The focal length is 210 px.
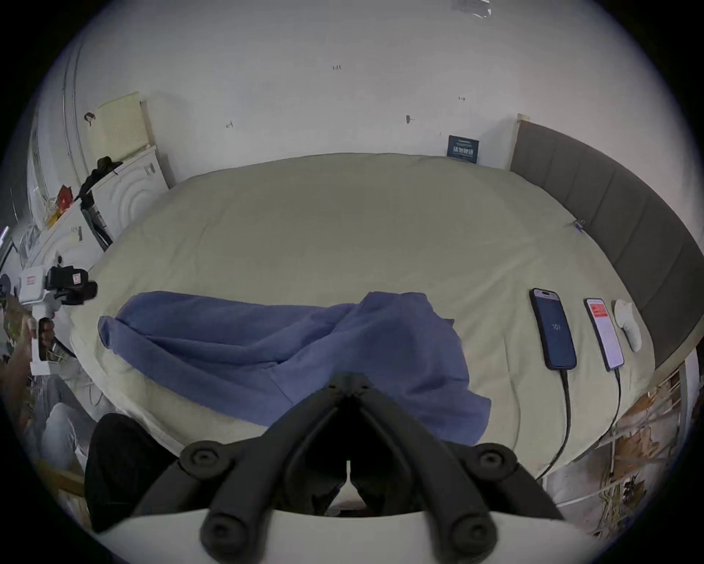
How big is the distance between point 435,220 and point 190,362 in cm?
51.2

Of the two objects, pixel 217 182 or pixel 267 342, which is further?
pixel 217 182

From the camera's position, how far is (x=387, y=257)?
34.3 cm

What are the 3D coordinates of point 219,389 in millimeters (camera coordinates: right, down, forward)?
(-158, 127, 194)

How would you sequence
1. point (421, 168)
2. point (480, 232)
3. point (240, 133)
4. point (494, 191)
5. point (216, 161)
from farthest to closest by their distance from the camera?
point (216, 161) > point (240, 133) > point (421, 168) > point (494, 191) > point (480, 232)

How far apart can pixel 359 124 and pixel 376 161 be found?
0.964ft

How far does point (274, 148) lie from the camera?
0.95 m

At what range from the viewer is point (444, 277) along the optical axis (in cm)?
30.9

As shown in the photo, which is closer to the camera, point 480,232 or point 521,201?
point 480,232

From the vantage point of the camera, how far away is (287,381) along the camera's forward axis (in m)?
0.19

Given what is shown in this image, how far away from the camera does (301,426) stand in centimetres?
6.0

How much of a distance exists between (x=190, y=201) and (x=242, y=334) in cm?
79.3

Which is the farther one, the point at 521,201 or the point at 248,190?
the point at 248,190

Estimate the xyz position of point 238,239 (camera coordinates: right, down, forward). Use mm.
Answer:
(-247, -93, 404)

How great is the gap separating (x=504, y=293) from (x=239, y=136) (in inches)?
54.07

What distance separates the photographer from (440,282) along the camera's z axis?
11.93 inches

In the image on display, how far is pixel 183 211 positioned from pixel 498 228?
3.287 feet

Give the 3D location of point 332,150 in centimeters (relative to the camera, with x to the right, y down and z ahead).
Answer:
(-10.4, -69.5, 95.3)

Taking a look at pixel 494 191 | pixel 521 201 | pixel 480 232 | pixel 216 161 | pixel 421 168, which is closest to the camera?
pixel 480 232

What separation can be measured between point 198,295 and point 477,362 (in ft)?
1.45

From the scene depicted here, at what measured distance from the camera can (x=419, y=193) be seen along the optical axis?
515 mm

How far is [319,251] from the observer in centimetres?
36.1

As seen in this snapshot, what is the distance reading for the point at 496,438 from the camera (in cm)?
15.2
